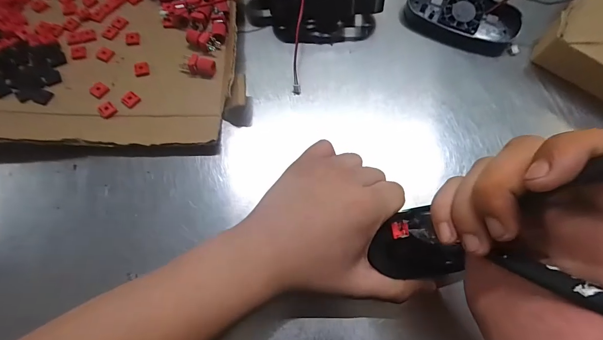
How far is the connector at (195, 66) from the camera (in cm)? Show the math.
Endpoints: (179, 64), (214, 74)
Real size ~ 3.6 cm
Apparent size = sqrt((214 - 179)**2 + (74 - 64)**2) = 36 px
Focal length ~ 320 px
Distance = focal length * real size / apparent size = 320 * 3.6 / 36 = 32.0 cm
